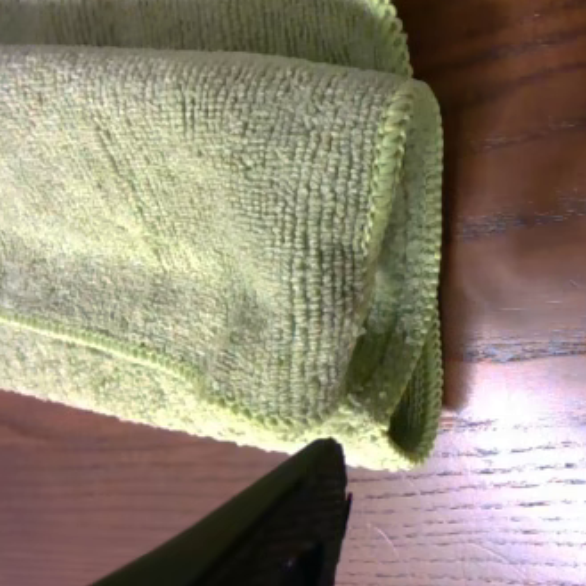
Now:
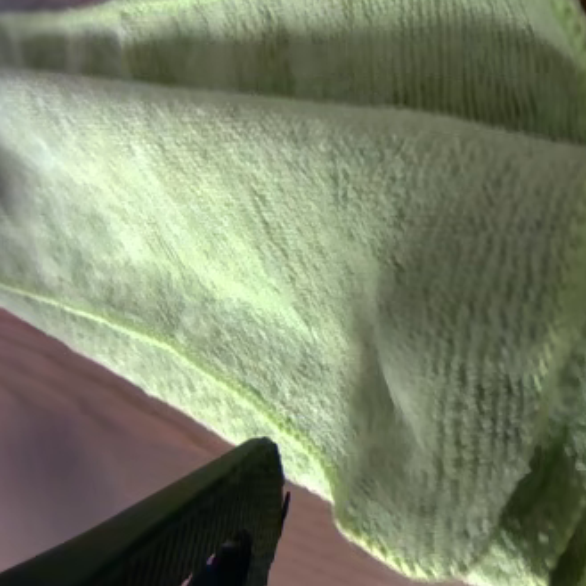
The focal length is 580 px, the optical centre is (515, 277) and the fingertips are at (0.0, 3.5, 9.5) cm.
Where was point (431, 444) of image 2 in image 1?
[283, 302]
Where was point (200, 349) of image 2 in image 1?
[31, 308]
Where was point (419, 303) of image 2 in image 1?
[265, 191]
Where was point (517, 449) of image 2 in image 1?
[353, 303]
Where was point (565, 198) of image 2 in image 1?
[373, 103]
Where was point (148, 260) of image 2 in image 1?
out of view
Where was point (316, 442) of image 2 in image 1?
[173, 355]
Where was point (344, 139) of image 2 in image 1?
[188, 71]
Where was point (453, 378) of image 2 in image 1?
[297, 243]
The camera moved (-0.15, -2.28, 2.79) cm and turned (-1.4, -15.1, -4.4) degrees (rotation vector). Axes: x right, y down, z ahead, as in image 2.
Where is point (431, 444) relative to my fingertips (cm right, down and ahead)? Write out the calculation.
In image 1: (283, 302)
Lens distortion: small
Corrected for the turn = (283, 302) rotated by (1.4, 15.1, 4.4) degrees = (446, 276)
Shift in y = 276 − 444 = -168 px
Pixels from centre = 276 − 277 = -1 px
Depth = (focal length × move down − pixels from centre × move ahead) / shift = (580 × (-2.28) − (-1) × 2.79) / (-168) = (-1322.4 − (-2.79)) / (-168) = -1319.61 / (-168) = 7.9 cm
Right of the camera = (x − centre x) × depth / focal length = (431 − 515) × 7.9 / 580 = -1.1 cm
Down from the camera = (y − centre y) × depth / focal length = (444 − 277) × 7.9 / 580 = 2.3 cm
From the fingertips = (right, down, depth) − fingertips = (-1.1, 2.3, 7.9) − (0.0, 3.5, 9.5) = (-1.1, -1.2, -1.6) cm
If I closed now, would that point be between the fingertips? maybe
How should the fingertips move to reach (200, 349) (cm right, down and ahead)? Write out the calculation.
In image 1: (31, 308)
Lens distortion: small
Corrected for the turn = (31, 308) rotated by (1.4, 15.1, 4.4) degrees = (247, 264)
Shift in y = 264 − 349 = -85 px
Pixels from centre = 264 − 277 = -13 px
Depth = (focal length × move down − pixels from centre × move ahead) / shift = (580 × (-2.28) − (-13) × 2.79) / (-85) = (-1322.4 − (-36.27)) / (-85) = -1286.13 / (-85) = 15.1 cm
Right of the camera = (x − centre x) × depth / focal length = (200 − 515) × 15.1 / 580 = -8.2 cm
Down from the camera = (y − centre y) × depth / focal length = (349 − 277) × 15.1 / 580 = 1.9 cm
From the fingertips = (right, down, depth) − fingertips = (-8.2, 1.9, 15.1) − (0.0, 3.5, 9.5) = (-8.2, -1.6, 5.6) cm
If I closed now, would that point be between the fingertips? no
